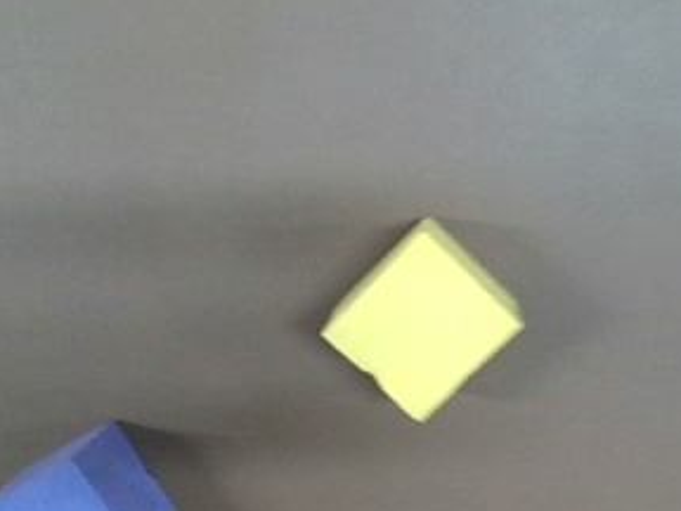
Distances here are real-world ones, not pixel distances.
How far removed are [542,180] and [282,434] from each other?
0.582ft

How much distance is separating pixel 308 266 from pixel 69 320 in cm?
12.3

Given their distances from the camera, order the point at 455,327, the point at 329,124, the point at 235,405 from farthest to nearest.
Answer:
the point at 235,405
the point at 329,124
the point at 455,327

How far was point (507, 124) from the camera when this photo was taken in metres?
0.420

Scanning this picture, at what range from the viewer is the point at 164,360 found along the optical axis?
0.460 metres

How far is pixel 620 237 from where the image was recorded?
0.421 meters

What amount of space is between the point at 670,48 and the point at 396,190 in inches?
5.37

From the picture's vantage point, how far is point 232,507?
46.8 centimetres

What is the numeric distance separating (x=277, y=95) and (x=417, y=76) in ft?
0.210

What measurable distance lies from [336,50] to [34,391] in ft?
0.743

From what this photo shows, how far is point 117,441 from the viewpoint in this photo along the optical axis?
1.499 ft

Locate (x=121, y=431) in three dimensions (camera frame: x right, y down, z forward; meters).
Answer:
(-0.111, 0.090, 0.469)

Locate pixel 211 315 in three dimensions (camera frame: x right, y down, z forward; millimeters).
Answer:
(-62, 30, 453)

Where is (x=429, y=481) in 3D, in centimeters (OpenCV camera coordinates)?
(4.5, 11.4, 45.1)

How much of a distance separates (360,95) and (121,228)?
13.0 centimetres

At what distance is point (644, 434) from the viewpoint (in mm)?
433

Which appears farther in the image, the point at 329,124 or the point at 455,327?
the point at 329,124

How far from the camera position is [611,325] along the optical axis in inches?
16.82

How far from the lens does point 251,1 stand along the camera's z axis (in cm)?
42.7

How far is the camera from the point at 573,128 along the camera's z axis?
0.417m

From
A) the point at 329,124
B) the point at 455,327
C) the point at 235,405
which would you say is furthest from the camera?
the point at 235,405

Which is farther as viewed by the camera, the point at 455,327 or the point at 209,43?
the point at 209,43

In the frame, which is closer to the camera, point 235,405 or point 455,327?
point 455,327
